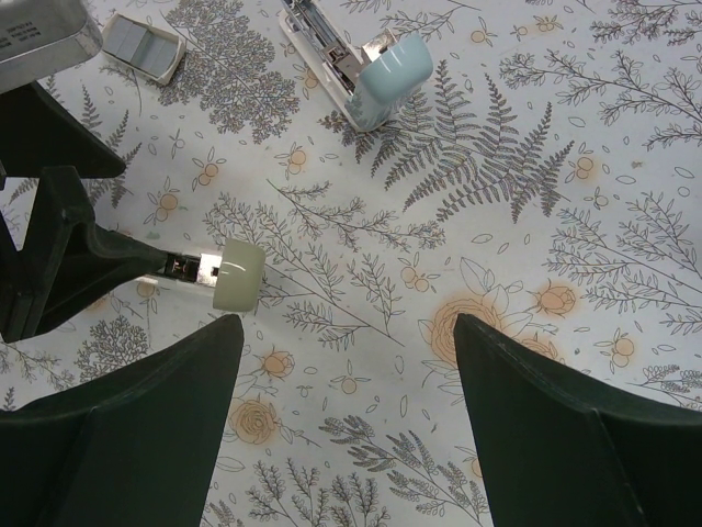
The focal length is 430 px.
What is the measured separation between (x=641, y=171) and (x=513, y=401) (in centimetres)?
22.3

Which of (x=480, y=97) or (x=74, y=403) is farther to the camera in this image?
(x=480, y=97)

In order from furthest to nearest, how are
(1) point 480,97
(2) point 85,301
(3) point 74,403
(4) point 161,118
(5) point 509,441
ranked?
(4) point 161,118 → (1) point 480,97 → (2) point 85,301 → (5) point 509,441 → (3) point 74,403

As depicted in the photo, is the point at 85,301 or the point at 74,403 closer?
the point at 74,403

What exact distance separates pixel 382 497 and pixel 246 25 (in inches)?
12.69

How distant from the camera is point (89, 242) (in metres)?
0.166

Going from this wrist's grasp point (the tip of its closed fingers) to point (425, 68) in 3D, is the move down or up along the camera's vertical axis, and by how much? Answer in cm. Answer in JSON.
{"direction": "up", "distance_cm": 9.7}

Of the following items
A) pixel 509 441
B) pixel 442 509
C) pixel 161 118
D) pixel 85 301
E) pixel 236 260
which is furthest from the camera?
pixel 161 118

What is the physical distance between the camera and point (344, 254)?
0.893 ft

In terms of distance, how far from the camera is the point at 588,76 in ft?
0.860

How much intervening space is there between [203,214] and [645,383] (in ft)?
0.942

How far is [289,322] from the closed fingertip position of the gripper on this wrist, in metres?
0.130

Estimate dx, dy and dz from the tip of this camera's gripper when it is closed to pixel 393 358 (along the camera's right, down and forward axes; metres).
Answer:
(0.027, 0.035, 0.112)

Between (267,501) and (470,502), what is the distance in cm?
12.1

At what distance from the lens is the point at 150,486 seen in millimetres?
83

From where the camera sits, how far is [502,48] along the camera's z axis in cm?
27.2

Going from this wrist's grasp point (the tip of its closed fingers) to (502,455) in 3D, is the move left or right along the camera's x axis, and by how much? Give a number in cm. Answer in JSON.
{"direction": "right", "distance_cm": 3.8}

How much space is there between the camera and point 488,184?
0.865ft

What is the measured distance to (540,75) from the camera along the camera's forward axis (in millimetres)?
266

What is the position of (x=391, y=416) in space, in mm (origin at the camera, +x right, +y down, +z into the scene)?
(24, 89, 257)

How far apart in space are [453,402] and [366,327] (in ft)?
0.220

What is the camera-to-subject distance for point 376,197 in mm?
273

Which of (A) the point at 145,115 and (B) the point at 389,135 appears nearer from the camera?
(B) the point at 389,135

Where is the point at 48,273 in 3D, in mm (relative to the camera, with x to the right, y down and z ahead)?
(-115, 2, 162)

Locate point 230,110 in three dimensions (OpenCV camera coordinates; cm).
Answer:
(-8.3, -10.8, 29.4)

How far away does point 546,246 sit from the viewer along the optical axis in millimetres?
255

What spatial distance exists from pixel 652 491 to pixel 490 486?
63 millimetres
